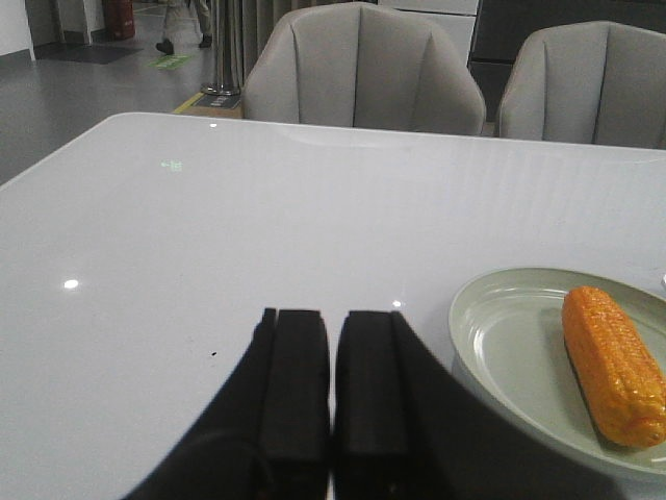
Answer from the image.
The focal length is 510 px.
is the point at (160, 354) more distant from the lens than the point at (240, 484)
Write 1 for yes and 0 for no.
1

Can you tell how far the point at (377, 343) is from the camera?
~9.9 centimeters

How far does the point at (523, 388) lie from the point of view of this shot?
~33.5 centimeters

